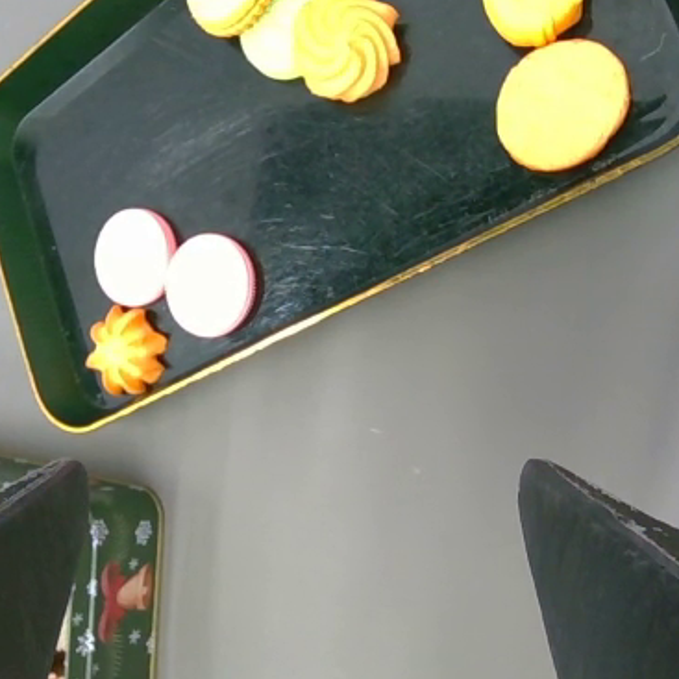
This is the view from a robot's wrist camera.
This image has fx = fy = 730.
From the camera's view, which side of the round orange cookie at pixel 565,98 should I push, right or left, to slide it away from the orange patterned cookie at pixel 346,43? Left
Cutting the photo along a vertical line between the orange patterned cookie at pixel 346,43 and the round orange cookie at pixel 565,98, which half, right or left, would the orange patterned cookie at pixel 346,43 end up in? Left
